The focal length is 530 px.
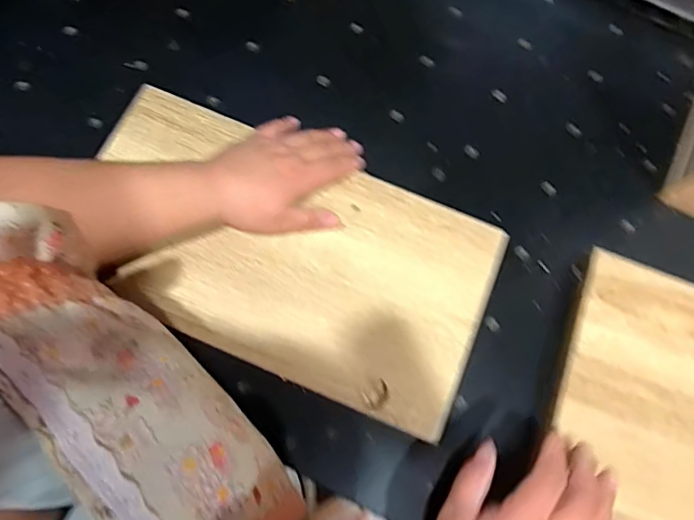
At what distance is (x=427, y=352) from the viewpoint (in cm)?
44.2

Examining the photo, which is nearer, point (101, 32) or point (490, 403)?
point (490, 403)

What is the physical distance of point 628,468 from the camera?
41.1cm

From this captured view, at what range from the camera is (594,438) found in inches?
16.24

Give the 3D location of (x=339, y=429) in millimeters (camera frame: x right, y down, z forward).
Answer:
(-6, 141, 434)

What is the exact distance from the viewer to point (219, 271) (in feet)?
1.482

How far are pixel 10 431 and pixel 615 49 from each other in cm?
63.7

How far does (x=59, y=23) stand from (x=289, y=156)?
298 millimetres

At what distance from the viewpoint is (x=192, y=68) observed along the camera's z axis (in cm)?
54.0

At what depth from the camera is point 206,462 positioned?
249 mm

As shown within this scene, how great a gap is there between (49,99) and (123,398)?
0.392 meters

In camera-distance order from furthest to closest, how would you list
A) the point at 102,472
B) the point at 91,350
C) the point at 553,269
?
1. the point at 553,269
2. the point at 91,350
3. the point at 102,472

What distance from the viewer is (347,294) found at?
17.79 inches

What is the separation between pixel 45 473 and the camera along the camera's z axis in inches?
8.47

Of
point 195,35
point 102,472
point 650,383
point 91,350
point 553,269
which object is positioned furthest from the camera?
point 195,35

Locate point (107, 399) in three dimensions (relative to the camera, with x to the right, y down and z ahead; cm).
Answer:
(-10.8, 6.3, 23.6)

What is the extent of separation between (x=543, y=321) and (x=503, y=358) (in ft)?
0.170

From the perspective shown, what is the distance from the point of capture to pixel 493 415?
1.452 ft

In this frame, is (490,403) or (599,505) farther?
(490,403)

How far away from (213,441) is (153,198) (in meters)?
0.211

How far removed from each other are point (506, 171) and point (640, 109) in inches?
6.48

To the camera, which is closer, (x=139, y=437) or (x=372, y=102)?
(x=139, y=437)

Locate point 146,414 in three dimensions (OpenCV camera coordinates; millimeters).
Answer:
(-94, 73, 246)
